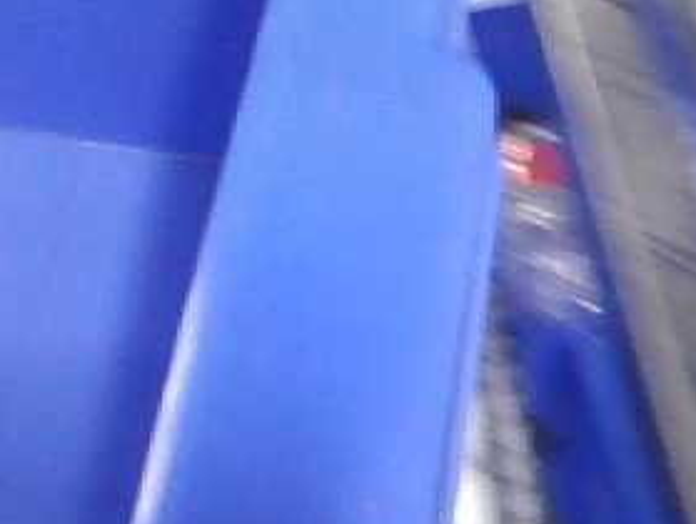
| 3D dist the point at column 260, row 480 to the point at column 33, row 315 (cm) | 19 |
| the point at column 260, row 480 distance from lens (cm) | 10 |
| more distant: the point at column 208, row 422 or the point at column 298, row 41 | point at column 298, row 41 |
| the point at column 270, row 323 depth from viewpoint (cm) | 10 |
